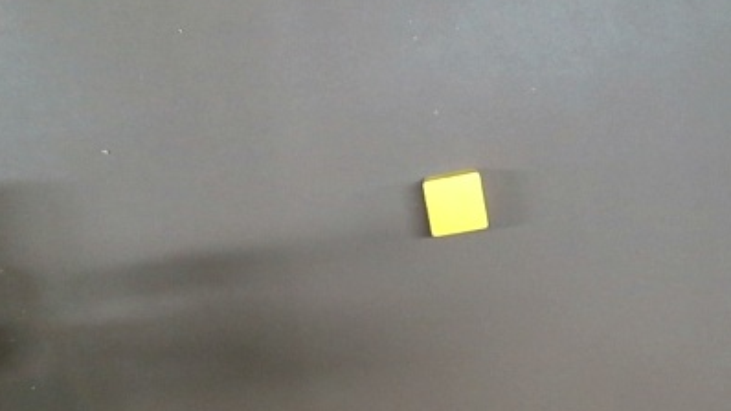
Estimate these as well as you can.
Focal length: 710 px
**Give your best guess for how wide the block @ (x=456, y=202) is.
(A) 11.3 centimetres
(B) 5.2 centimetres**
B

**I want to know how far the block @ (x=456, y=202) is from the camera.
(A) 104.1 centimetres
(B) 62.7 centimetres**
B

